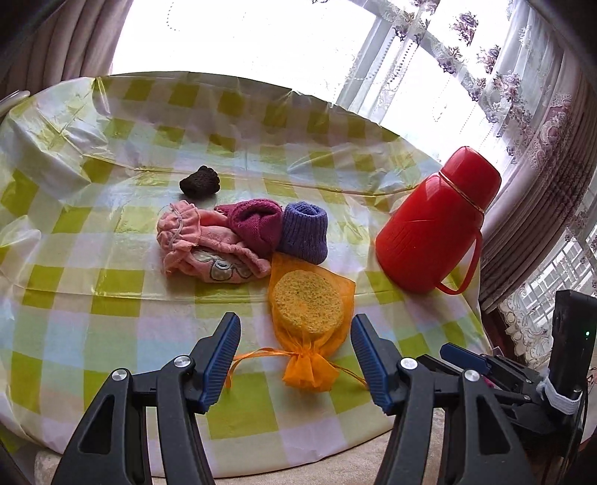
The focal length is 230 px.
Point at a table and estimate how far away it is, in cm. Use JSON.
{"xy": [112, 299], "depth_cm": 17.3}
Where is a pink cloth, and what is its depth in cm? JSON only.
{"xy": [202, 246], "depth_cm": 22.6}
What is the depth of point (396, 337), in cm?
25.9
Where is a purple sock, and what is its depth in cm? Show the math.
Position in the image: (304, 233)
Opposite edges: (300, 259), (311, 204)
Size in pixels = sqrt((311 - 300)**2 + (259 - 204)**2) = 56 px
Physical size ~ 6.9 cm
Distance = focal length * physical size / size in pixels = 230 * 6.9 / 56 = 28.3 cm
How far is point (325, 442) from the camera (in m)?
0.152
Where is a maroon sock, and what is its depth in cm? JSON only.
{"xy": [258, 224], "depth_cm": 24.1}
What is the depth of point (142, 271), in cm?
20.7
